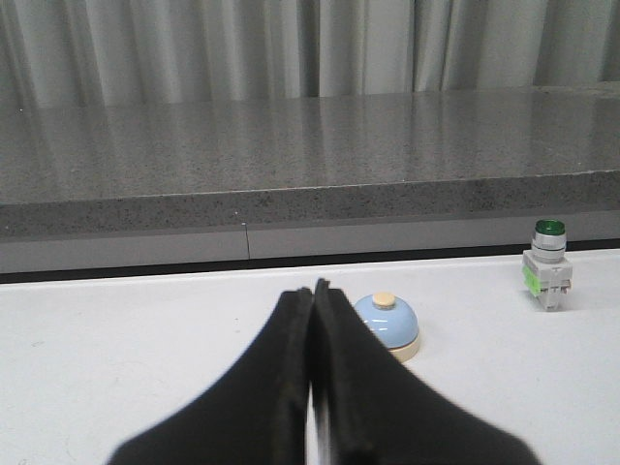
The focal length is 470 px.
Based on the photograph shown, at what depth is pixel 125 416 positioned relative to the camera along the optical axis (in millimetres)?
358

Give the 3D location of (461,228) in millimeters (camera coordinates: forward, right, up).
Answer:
(550, 174, -20)

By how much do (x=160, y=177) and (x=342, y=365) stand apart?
1.748 ft

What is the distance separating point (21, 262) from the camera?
545mm

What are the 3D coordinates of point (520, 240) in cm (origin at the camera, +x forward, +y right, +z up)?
(56.0, 24.6, -3.5)

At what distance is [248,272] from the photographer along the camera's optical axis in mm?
545

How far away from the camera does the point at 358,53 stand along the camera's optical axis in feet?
3.551

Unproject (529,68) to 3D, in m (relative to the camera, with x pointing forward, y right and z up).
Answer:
(1.103, 0.503, 0.329)

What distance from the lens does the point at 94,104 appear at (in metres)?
1.146

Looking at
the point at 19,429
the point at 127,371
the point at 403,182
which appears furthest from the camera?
the point at 403,182

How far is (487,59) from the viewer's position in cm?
112.2

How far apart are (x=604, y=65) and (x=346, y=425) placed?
129.4cm

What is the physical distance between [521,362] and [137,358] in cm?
32.2

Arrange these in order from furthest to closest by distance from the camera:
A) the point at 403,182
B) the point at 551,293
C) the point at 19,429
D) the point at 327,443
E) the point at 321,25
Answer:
the point at 321,25, the point at 403,182, the point at 551,293, the point at 19,429, the point at 327,443

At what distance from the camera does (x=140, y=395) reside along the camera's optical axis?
37.6 cm

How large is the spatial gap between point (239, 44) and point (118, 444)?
894mm

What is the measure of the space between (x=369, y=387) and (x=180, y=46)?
3.625 feet

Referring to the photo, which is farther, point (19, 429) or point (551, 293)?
point (551, 293)

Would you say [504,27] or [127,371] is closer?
[127,371]

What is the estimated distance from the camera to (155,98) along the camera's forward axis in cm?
112.3

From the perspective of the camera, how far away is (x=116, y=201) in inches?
20.27

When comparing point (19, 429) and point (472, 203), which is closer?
point (19, 429)

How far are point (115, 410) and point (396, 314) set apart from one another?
232 mm
